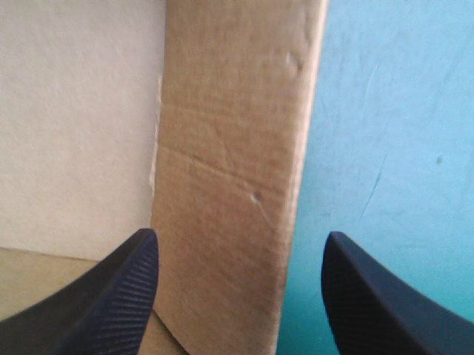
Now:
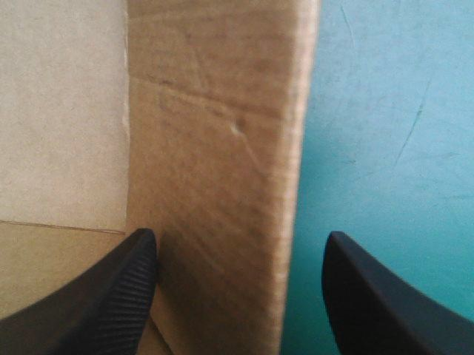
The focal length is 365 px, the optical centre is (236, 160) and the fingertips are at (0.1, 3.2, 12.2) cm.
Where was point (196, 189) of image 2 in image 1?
[220, 235]
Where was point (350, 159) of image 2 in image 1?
[326, 212]
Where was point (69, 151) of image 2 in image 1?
[106, 198]
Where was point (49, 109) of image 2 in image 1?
[93, 164]
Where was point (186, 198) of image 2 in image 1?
[210, 241]
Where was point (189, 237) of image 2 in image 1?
[212, 268]
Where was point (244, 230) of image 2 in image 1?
[258, 263]
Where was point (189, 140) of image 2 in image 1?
[216, 200]
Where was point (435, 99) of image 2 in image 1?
[390, 169]
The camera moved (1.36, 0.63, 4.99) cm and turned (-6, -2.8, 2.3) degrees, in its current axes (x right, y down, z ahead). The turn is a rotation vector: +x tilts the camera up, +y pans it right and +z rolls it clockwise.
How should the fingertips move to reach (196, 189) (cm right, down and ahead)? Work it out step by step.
In image 1: (220, 235)
Lens distortion: small
Without the rotation = (220, 235) rotated by (6, 2.8, -2.3) degrees = (240, 196)
Shift in x = 240 - 196 = 44 px
Pixels from centre = 240 - 236 = 4 px
Depth = (focal length * move right - pixels from centre * move ahead) / shift = (365 * 1.36 - 4 * 4.99) / 44 = (496.4 - 19.96) / 44 = 476.44 / 44 = 10.8 cm
Right of the camera = (x - centre x) * depth / focal length = (196 - 236) * 10.8 / 365 = -1.2 cm
Down from the camera = (y - centre y) * depth / focal length = (189 - 160) * 10.8 / 365 = 0.9 cm
From the fingertips = (right, down, depth) - fingertips = (-1.2, 0.9, 10.8) - (0.1, 3.2, 12.2) = (-1.3, -2.3, -1.4) cm
Would closing now pinch that exact spot? no
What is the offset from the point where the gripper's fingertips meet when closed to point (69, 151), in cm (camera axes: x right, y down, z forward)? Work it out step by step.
In image 1: (106, 198)
Lens distortion: small
Without the rotation = (106, 198) rotated by (6, 2.8, -2.3) degrees = (127, 164)
Shift in x = 127 - 69 = 58 px
Pixels from centre = 127 - 236 = -109 px
Depth = (focal length * move right - pixels from centre * move ahead) / shift = (365 * 1.36 - (-109) * 4.99) / 58 = (496.4 - (-543.91)) / 58 = 1040.31 / 58 = 17.9 cm
Right of the camera = (x - centre x) * depth / focal length = (69 - 236) * 17.9 / 365 = -8.2 cm
Down from the camera = (y - centre y) * depth / focal length = (151 - 160) * 17.9 / 365 = -0.4 cm
From the fingertips = (right, down, depth) - fingertips = (-8.2, -0.4, 17.9) - (0.1, 3.2, 12.2) = (-8.3, -3.6, 5.7) cm
Would closing now pinch that exact spot? no
